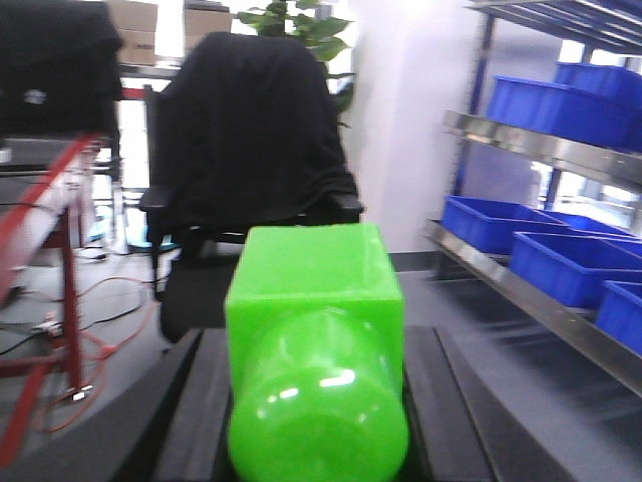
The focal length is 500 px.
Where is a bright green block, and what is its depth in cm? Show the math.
Location: (316, 332)
Opposite edges: (230, 355), (403, 351)
Size in pixels = sqrt((403 - 230)^2 + (355 - 351)^2) = 173 px
Real size ≈ 3.0 cm
Depth = focal length * real size / size in pixels = 500 * 3.0 / 173 = 8.7 cm
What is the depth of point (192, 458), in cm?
7.5
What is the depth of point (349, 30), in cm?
271.7
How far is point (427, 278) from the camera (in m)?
2.59
